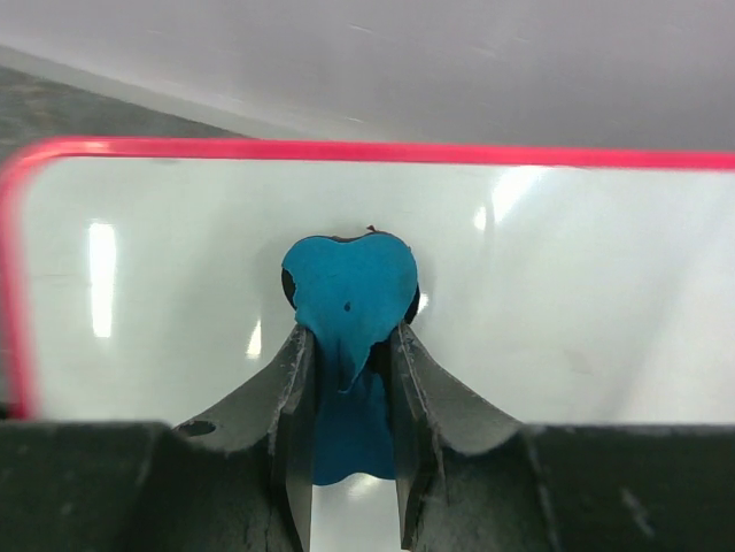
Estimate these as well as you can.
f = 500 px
Prompt: please estimate depth for the surface at (621, 191)
Response: 15.4 cm

Prompt: Compute the depth of the surface at (409, 143) in camera coordinates.
Response: 41.8 cm

Prompt: The surface at (292, 76) — depth?
Response: 39.7 cm

Prompt: How far do you reckon the surface at (651, 504) is from the surface at (292, 76)?
Response: 41.2 cm

Prompt: So how far is the surface at (409, 143) from the surface at (262, 105)?
Response: 13.2 cm

Prompt: Can you tell me which is farther away, the surface at (534, 85) or the surface at (262, 105)?
Response: the surface at (262, 105)

Prompt: The surface at (253, 282) is how far from the camera?
Response: 14.9 cm

